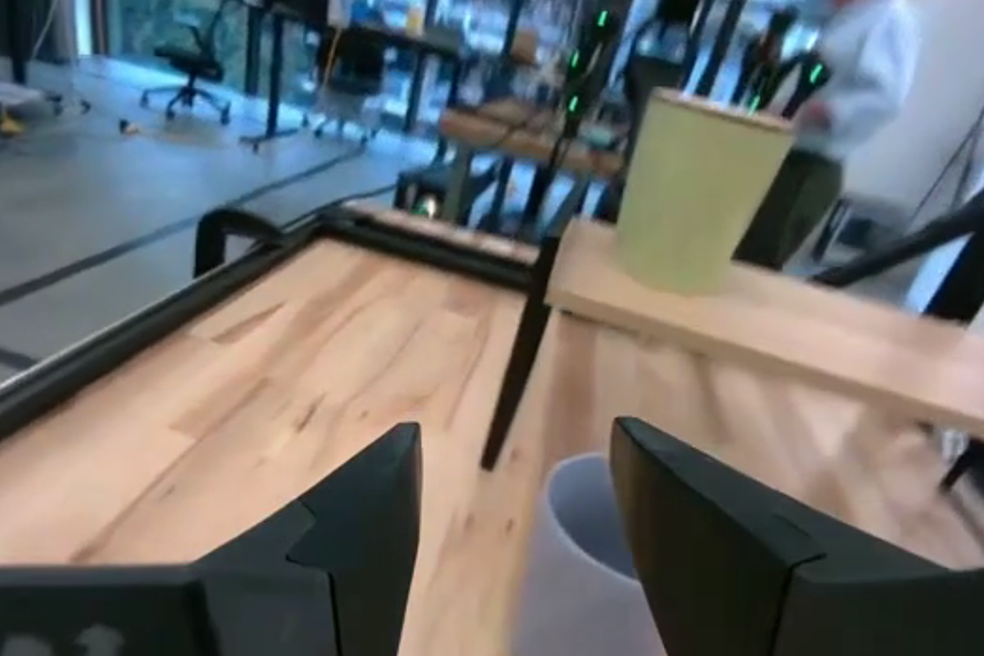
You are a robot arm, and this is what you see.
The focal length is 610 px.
How far ahead of the fingertips, along the gripper's axis, is the blue mug located at [574, 562] in cm?
Approximately 11.2 cm

The blue mug located at [574, 562]: lateral and vertical shift needed to align the TCP in cm?
3.8 cm right and 11.9 cm down

